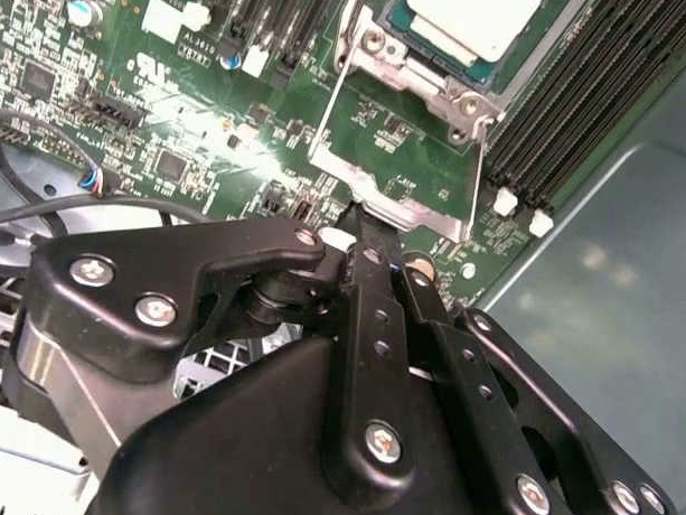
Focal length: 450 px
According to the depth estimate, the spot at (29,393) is 7 centimetres from the camera.
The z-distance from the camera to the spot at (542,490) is 7 centimetres.
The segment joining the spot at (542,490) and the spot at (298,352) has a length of 4 centimetres.
